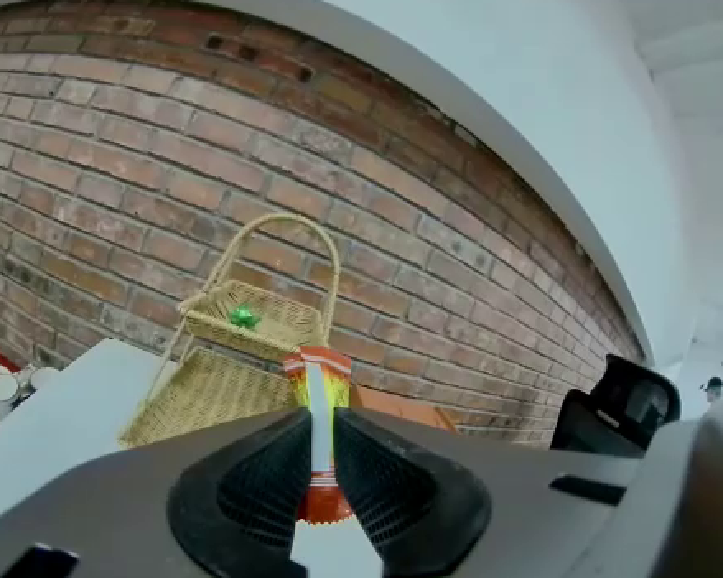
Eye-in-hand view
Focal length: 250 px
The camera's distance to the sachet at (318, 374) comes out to 0.117 meters.
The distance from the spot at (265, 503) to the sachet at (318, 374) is 0.063 meters.
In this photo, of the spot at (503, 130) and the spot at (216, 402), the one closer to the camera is the spot at (216, 402).
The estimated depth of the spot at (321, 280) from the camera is 0.473 meters.
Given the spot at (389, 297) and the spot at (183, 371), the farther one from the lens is the spot at (389, 297).
